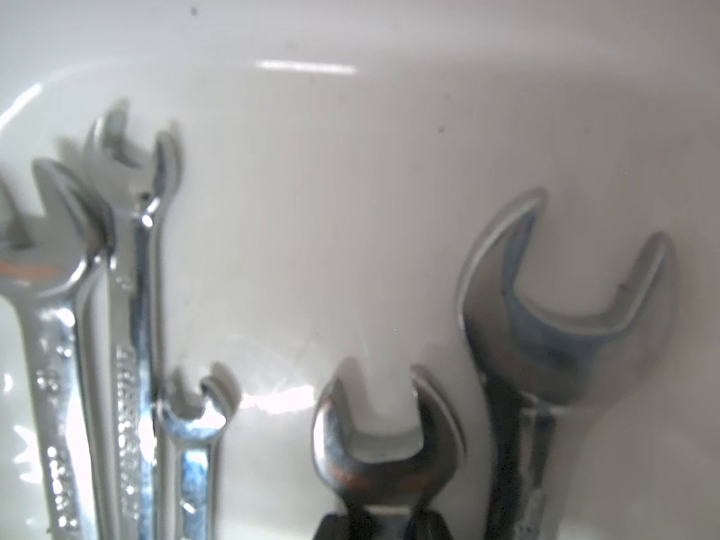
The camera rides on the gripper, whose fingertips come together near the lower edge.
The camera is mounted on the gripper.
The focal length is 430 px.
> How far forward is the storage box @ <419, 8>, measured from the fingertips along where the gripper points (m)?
about 0.014m
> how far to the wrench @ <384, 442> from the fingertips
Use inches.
about 1.0in
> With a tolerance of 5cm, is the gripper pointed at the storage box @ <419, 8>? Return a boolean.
false
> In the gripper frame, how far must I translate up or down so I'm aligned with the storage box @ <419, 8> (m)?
0.094m up
